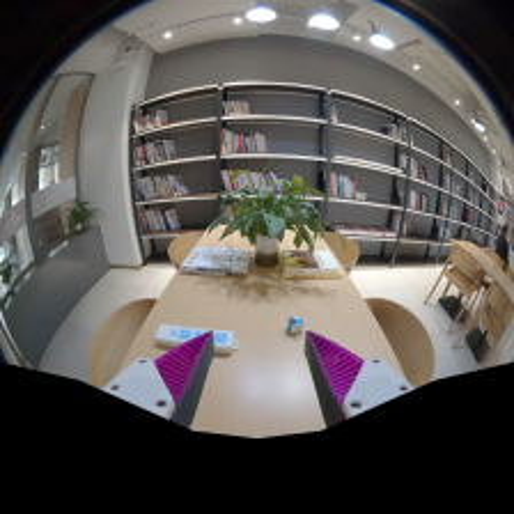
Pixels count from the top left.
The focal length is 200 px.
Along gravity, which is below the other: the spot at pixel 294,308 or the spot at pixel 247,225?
the spot at pixel 294,308
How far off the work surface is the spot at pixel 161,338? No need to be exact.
~32 millimeters
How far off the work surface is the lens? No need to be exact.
~397 millimeters
